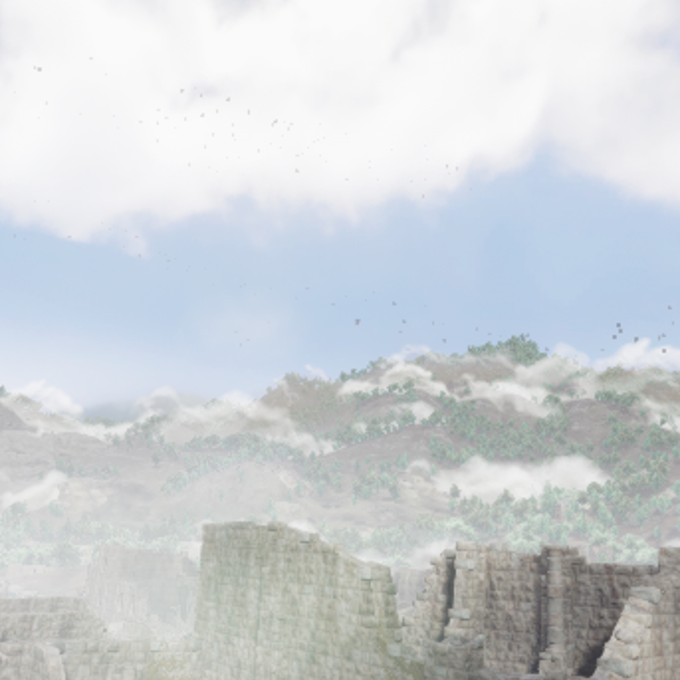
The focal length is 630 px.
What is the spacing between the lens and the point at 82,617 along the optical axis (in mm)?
29949

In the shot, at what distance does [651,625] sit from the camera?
2369cm

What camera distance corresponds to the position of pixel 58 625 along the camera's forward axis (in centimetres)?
2884

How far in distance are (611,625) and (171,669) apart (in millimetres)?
20350

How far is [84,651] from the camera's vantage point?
2569 centimetres

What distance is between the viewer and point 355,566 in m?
27.1

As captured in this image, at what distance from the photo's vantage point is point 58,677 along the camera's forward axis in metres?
22.5

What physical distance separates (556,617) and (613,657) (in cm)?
856

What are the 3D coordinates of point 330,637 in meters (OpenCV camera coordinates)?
(-0.60, 13.21, 26.72)

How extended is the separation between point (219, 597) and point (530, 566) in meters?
15.7

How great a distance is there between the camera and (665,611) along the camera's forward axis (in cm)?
2517

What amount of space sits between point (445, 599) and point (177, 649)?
47.2ft

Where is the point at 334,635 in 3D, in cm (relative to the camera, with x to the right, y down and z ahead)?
(-43, 1306, 2663)

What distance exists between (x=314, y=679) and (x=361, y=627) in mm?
3452

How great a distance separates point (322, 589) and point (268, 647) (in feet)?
12.9

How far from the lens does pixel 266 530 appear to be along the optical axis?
30896 mm

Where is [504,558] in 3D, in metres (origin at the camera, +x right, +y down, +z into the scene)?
(8.00, 11.48, 32.97)

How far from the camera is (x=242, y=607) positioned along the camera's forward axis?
3034cm
